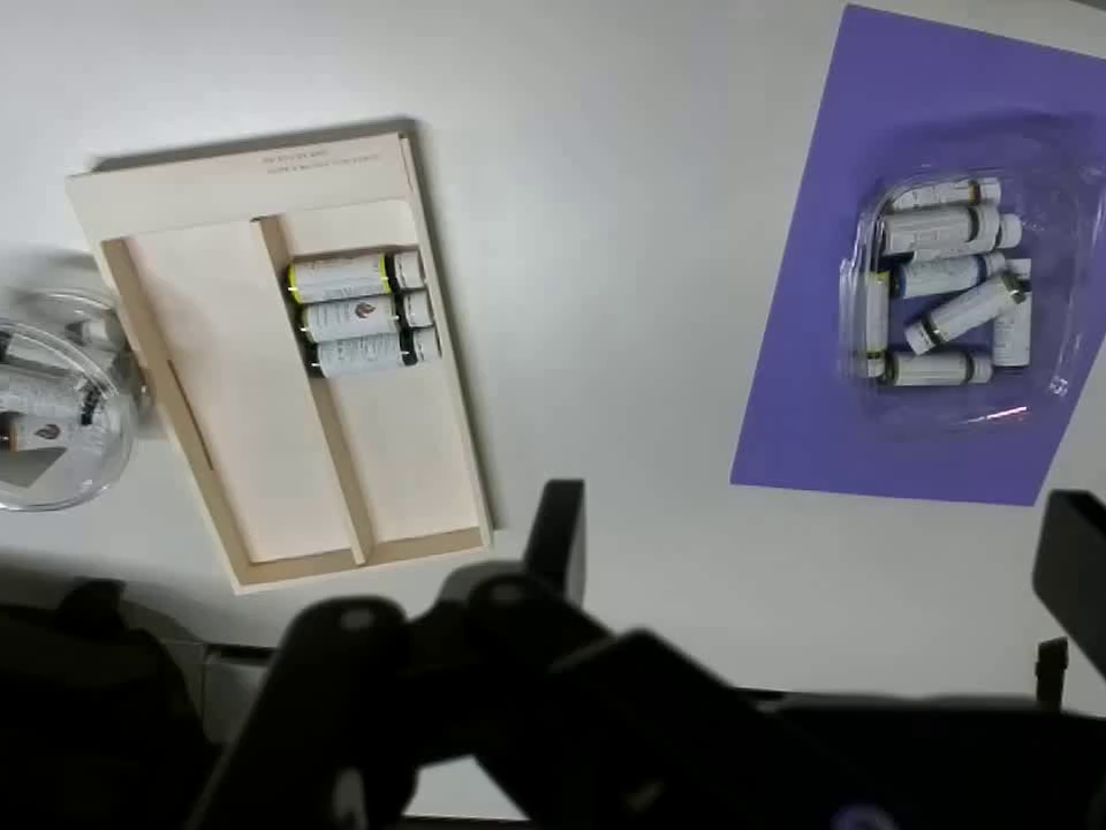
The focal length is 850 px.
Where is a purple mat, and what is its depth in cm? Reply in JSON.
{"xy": [793, 393], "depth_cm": 60.3}
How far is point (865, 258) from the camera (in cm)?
54.8
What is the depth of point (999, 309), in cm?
55.7
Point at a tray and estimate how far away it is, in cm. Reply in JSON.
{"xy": [229, 369], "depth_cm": 54.0}
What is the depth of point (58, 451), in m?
0.500
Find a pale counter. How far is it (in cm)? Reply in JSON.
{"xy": [631, 289], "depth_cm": 55.6}
